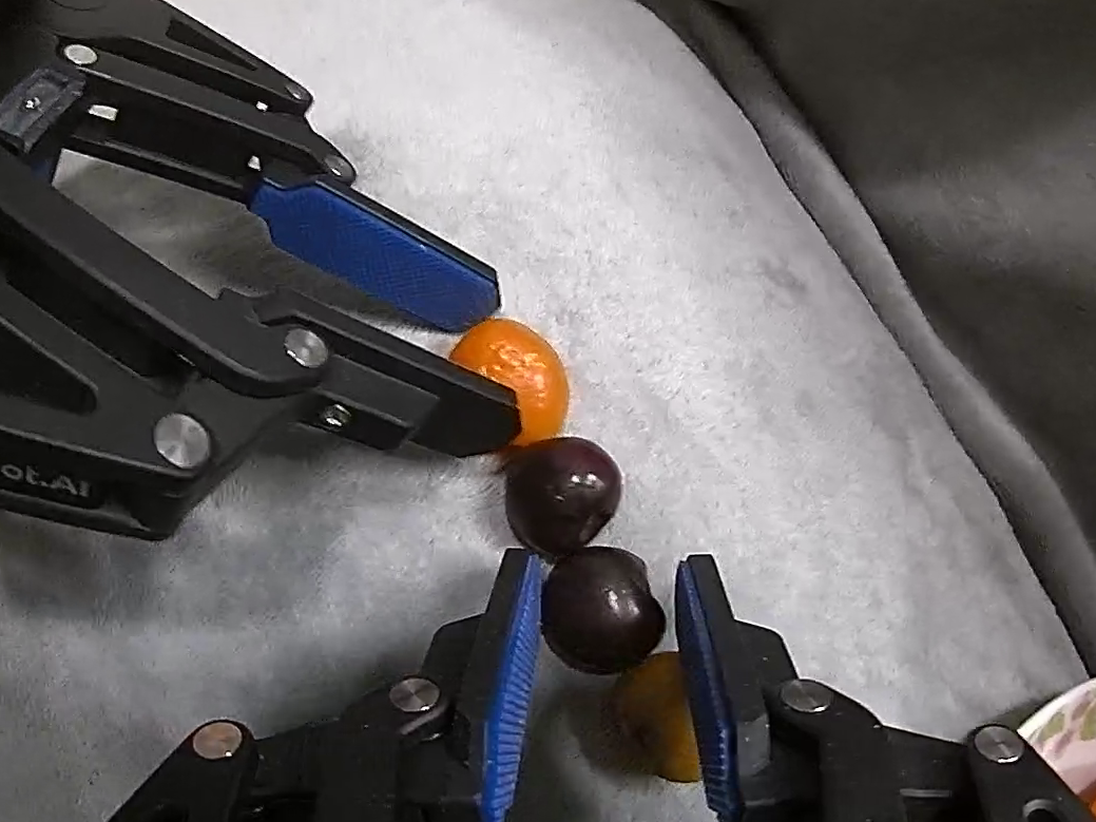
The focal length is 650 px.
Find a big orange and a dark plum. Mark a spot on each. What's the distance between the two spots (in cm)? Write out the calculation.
Big orange: at (499, 348), depth: about 13.3 cm
Dark plum: at (604, 619), depth: about 11.5 cm
Difference in the image plane: about 5.5 cm
Depth difference = 13.3 - 11.5 = 1.8 cm
Total distance = sqrt(difference in the image plane^2 + depth difference^2) = sqrt(5.5^2 + 1.8^2) = 5.8 cm
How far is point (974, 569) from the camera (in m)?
0.155
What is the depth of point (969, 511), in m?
0.163
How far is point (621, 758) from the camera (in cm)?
11.9
